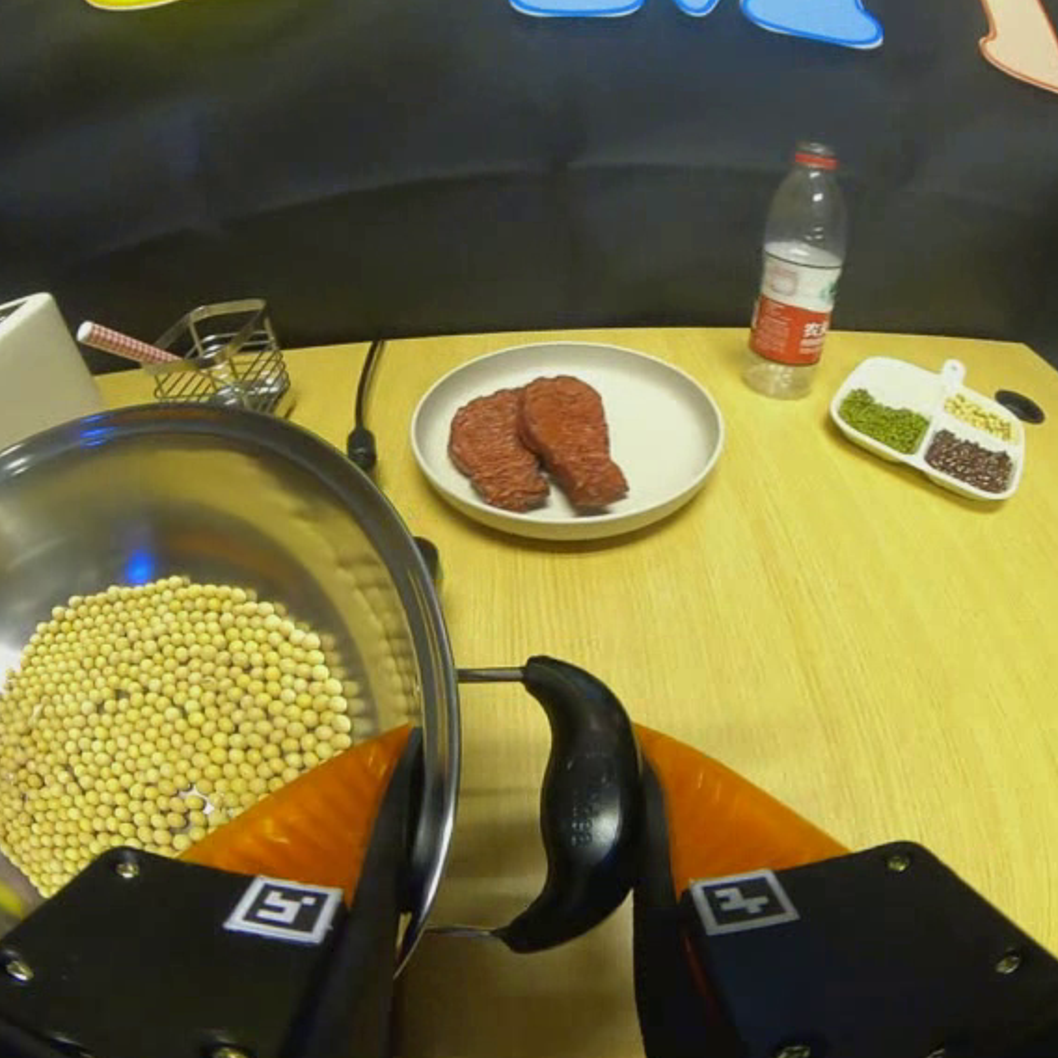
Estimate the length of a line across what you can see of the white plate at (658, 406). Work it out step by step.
Physical span ≈ 20.6 cm
Edge pixels: (412, 440), (721, 440)
Apparent span = 721 - 412 = 309 px
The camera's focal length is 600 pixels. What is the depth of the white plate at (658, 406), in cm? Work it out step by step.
Distance = focal length × physical span / apparent span = 600 × 20.6 / 309 = 40.0 cm
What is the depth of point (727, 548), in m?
0.33
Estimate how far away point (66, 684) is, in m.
0.18
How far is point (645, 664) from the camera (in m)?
0.28
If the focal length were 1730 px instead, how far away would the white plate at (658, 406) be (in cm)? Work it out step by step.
Distance = focal length × physical span / apparent span = 1730 × 20.6 / 309 = 115.3 cm
